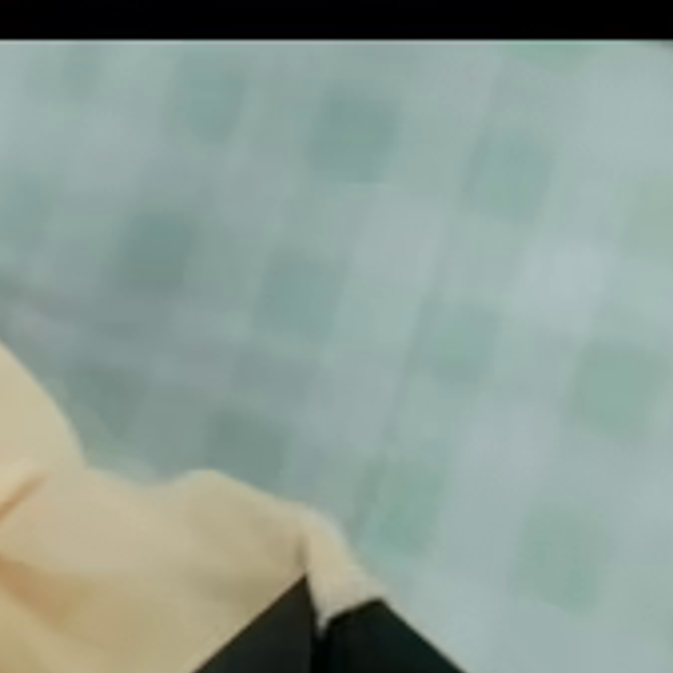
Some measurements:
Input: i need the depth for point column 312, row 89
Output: roughly 44.6 centimeters
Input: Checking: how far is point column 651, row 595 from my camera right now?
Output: roughly 39.1 centimeters
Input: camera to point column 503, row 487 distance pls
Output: roughly 40.7 centimeters
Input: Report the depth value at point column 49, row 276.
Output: roughly 44.9 centimeters
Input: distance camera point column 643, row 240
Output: roughly 42.2 centimeters
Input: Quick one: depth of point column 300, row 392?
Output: roughly 42.5 centimeters
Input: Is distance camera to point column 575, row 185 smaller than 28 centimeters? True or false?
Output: false
